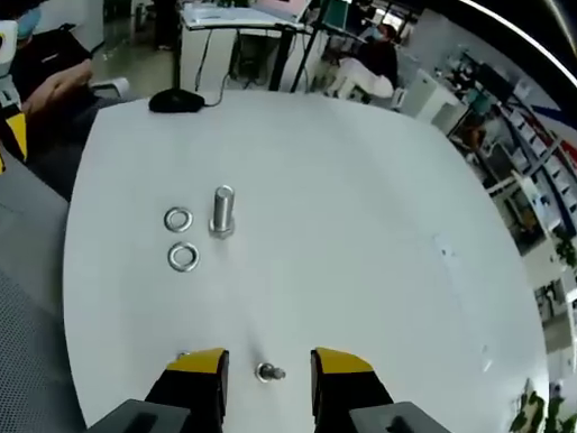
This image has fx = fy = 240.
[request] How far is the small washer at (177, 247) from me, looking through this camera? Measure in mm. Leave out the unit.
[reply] 264
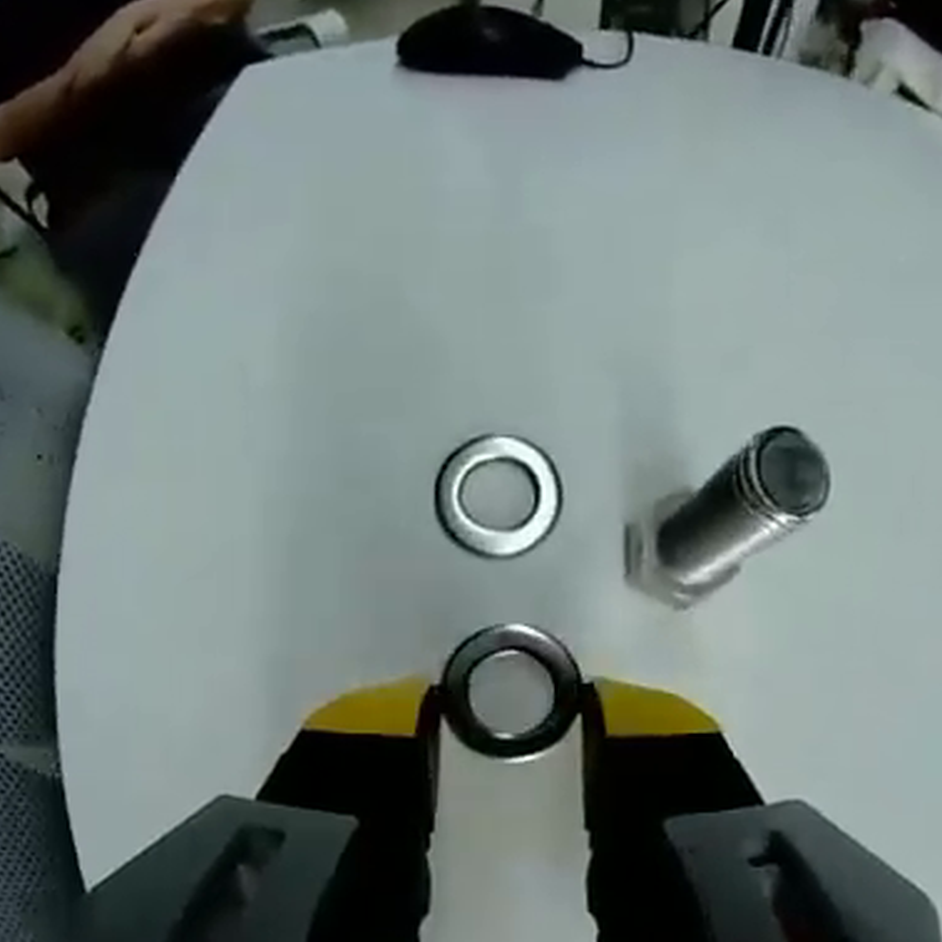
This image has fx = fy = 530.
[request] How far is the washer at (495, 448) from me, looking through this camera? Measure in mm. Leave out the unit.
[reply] 159
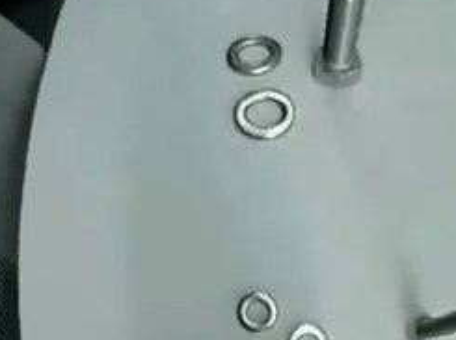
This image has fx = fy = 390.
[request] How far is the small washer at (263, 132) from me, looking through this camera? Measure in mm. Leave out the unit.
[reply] 224
